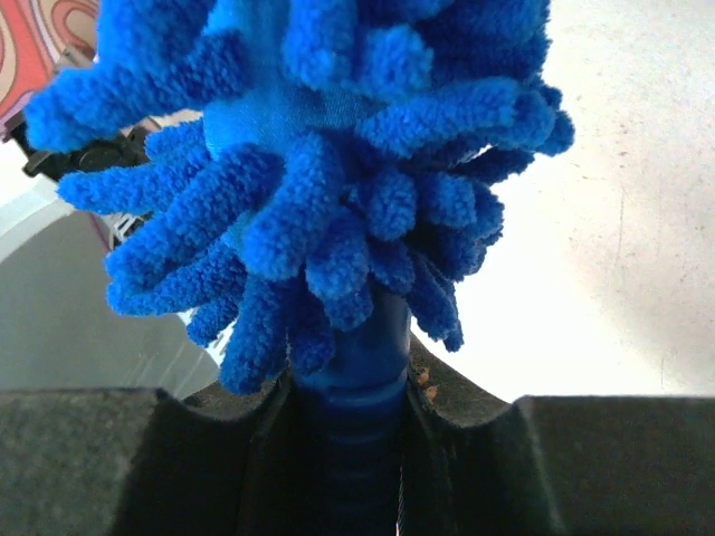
further back: the point at x=655, y=290 or the point at x=330, y=147	The point at x=655, y=290
the point at x=537, y=169 depth (from camera)	0.333m
the point at x=610, y=183 camera range	0.313m
camera-to-point at x=322, y=269 distance	0.066m
farther object (the point at x=636, y=317 | the point at x=69, y=260)	The point at x=69, y=260
distance the point at x=322, y=269 to the point at x=537, y=169	0.313m
